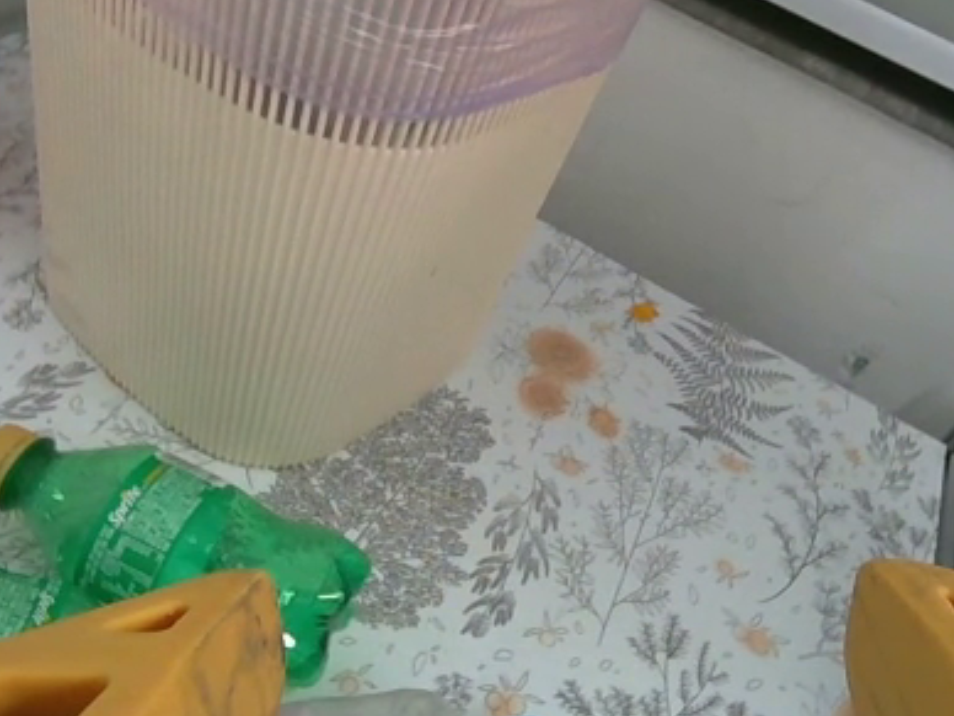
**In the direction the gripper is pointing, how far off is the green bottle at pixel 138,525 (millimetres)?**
209 mm

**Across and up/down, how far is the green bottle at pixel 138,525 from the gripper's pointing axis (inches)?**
left 6.1 in; down 6.8 in

